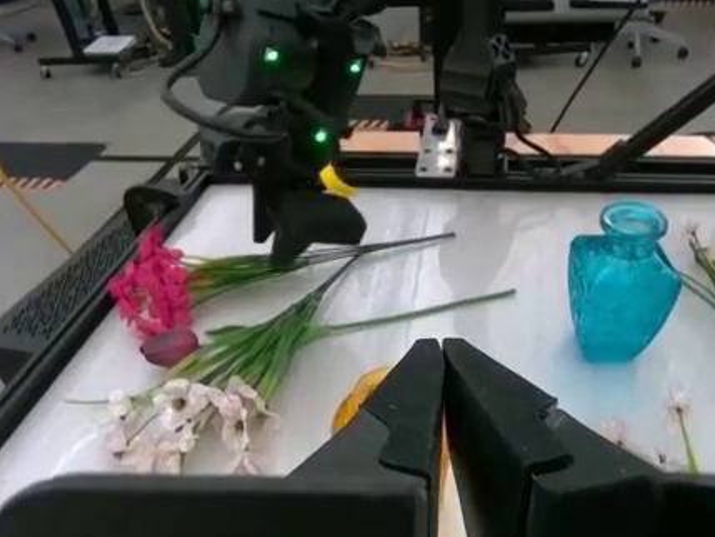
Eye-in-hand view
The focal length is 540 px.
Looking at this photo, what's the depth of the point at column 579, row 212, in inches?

24.4in

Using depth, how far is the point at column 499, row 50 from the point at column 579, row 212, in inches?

8.1in

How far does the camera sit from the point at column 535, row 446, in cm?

6.3cm

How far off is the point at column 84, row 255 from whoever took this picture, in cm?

114.9cm

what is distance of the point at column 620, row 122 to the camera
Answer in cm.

276.5cm

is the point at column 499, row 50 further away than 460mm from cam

Yes

